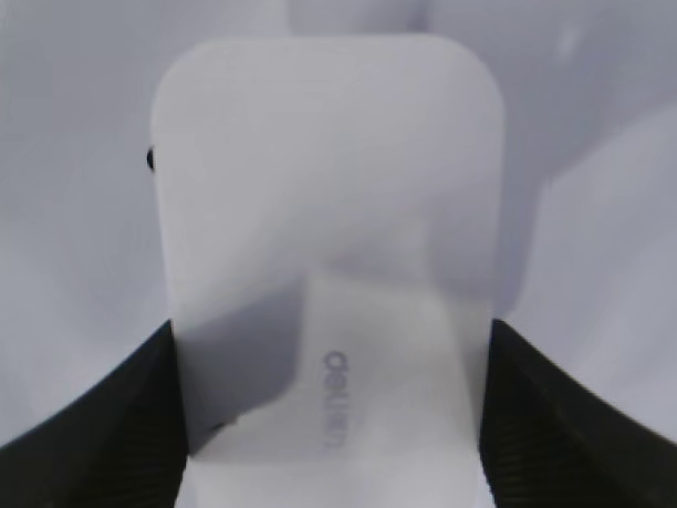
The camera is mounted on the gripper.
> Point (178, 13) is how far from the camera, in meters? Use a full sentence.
From the look of it, point (178, 13) is 0.155 m from the camera.
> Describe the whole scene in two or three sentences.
A pale, flat object with rounded corners fills the middle of the view, with blurry grey lettering on its face. Black gripper fingers reach in from the lower left and lower right, and the background is a soft, out-of-focus bluish grey with shadows.
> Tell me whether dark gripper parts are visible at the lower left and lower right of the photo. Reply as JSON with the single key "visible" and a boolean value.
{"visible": true}
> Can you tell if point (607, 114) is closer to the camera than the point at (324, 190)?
No.
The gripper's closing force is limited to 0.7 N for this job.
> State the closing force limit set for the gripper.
0.7 N
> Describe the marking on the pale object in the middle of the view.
Faint, blurry grey lettering
